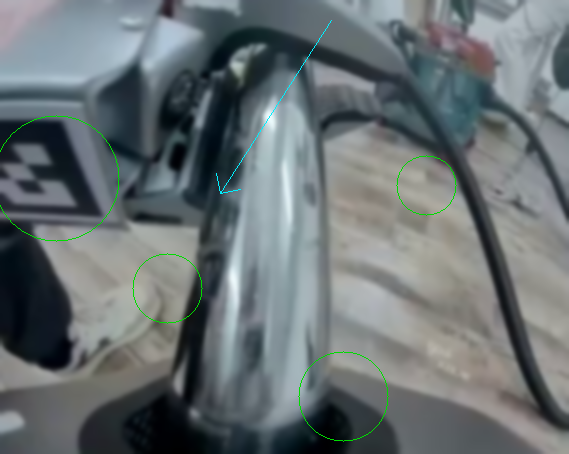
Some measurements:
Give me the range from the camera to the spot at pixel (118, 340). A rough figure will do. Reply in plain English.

0.36 meters, roughly.

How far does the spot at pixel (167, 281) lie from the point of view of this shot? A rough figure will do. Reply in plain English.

About 0.45 meters.

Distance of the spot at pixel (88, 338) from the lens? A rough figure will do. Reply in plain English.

About 0.35 meters from the camera.

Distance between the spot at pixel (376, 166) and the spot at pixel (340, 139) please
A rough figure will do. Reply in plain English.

0.17 meters or so.

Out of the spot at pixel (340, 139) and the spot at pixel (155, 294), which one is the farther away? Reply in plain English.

The spot at pixel (340, 139) is further away.

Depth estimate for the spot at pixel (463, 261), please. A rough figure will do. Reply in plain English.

0.54 meters, roughly.

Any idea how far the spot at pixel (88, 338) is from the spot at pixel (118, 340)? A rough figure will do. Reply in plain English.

Estimated: 0.07 meters.

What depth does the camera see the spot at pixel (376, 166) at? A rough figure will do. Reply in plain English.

About 0.76 meters from the camera.

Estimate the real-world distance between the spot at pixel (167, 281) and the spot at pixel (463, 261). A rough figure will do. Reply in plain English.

Around 0.71 meters.

